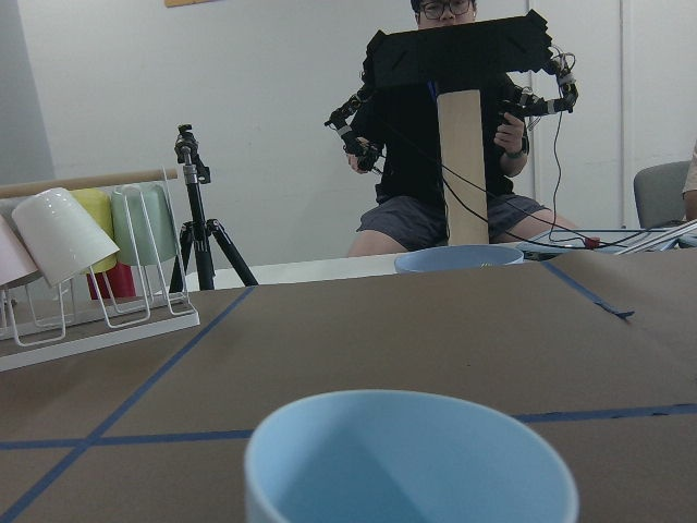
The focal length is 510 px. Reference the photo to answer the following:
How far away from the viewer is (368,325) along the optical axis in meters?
0.50

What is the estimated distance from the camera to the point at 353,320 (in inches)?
20.51

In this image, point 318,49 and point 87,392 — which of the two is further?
point 318,49

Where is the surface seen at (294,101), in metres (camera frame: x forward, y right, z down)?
(2.443, -0.263, -0.784)

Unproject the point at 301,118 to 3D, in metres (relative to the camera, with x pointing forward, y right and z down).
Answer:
(2.457, -0.233, -0.709)

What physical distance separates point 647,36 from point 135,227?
2607 millimetres

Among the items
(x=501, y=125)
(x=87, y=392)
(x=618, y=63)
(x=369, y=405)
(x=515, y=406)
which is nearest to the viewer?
(x=369, y=405)

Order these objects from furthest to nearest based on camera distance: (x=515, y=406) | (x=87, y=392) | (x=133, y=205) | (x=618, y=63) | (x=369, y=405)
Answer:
(x=618, y=63) → (x=133, y=205) → (x=87, y=392) → (x=515, y=406) → (x=369, y=405)

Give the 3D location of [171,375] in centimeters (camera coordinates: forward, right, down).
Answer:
(43.3, -15.2, 9.5)

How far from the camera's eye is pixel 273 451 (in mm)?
166

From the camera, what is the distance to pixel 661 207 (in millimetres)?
1633

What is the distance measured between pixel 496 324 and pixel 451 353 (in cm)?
7.9

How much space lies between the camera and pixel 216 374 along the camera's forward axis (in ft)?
1.39

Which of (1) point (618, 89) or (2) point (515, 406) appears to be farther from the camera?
(1) point (618, 89)

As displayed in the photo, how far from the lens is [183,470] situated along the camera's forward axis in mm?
290

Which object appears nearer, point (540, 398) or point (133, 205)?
point (540, 398)

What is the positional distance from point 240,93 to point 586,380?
94.39 inches

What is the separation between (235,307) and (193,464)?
340 millimetres

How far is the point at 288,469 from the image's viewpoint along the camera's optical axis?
6.66 inches

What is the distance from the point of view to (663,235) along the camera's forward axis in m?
1.03

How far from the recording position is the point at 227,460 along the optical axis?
295 millimetres

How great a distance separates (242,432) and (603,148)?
8.453 feet

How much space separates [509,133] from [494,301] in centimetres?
104.3
